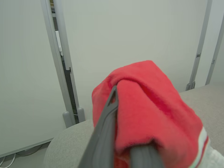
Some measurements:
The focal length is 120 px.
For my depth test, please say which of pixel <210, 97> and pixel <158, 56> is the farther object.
pixel <158, 56>
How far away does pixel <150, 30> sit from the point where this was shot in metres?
roughly 0.686 m
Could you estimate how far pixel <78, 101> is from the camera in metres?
roughly 0.713 m
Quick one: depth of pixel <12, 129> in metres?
roughly 0.622 m
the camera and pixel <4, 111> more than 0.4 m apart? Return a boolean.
true
